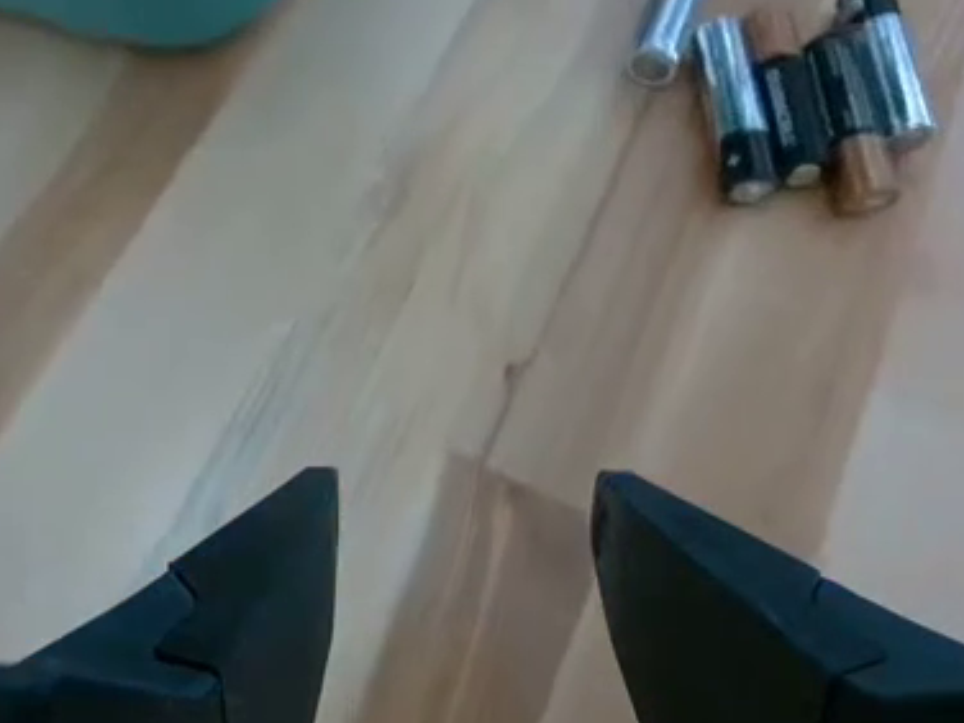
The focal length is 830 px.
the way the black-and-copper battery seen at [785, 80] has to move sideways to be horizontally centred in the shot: left.
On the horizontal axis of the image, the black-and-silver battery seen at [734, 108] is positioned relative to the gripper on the right.
